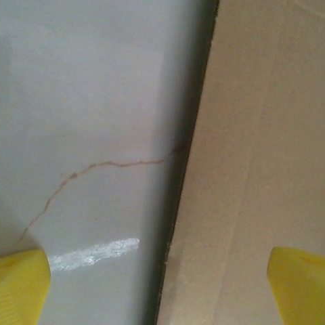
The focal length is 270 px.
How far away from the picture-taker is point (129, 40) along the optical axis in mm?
89

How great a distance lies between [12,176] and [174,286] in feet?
0.32

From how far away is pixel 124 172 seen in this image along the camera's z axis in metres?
0.10

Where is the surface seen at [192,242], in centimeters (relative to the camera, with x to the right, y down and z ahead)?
(1.5, 4.1, 13.6)

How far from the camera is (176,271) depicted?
13.4 centimetres

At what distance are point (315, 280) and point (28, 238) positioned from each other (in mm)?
85

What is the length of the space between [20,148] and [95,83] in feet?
0.10

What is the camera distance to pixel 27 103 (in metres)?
0.07

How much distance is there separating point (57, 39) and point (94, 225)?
0.07 metres

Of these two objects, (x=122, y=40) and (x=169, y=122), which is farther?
(x=169, y=122)

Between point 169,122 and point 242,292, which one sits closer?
point 169,122

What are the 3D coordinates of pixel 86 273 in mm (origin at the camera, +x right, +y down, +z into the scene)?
(-30, 44, 104)

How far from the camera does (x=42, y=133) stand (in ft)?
0.26

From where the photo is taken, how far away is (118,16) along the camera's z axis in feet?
0.28

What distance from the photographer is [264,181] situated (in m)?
0.16

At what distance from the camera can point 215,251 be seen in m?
0.15
